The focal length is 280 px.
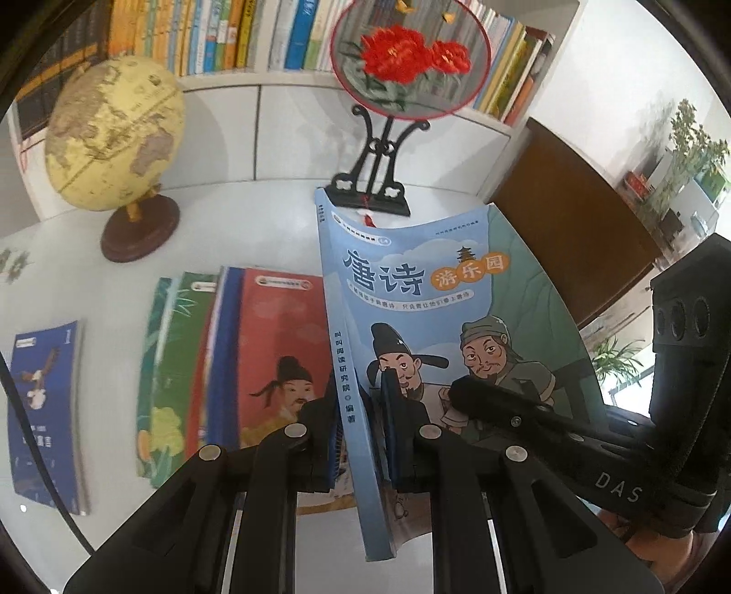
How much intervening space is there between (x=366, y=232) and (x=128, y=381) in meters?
0.278

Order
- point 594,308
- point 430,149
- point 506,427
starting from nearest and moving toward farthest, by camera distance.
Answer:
point 506,427, point 594,308, point 430,149

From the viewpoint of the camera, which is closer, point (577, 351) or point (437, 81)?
point (577, 351)

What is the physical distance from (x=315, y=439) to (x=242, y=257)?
0.994ft

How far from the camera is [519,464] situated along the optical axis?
61 mm

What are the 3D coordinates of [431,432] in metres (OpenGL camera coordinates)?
(0.021, -0.039, -0.078)

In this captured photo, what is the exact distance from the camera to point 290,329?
248 millimetres

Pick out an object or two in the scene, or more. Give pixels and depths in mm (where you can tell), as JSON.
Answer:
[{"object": "cream globe", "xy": [114, 137]}, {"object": "black stand", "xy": [374, 199], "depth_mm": 438}, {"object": "white bookshelf", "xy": [256, 87], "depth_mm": 289}, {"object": "dark blue book", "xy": [45, 411]}]

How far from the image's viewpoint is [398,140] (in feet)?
1.155

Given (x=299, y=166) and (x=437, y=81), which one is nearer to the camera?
(x=437, y=81)

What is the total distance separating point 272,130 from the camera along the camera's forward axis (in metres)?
0.361

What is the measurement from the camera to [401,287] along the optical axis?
18.3 centimetres

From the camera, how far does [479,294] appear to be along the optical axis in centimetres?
17.3

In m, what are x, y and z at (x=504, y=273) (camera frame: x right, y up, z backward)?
(0.096, 0.021, -0.173)

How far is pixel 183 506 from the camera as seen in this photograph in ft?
0.156

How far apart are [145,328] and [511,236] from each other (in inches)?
14.43

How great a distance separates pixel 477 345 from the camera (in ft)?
0.510

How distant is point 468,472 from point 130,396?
0.302 meters
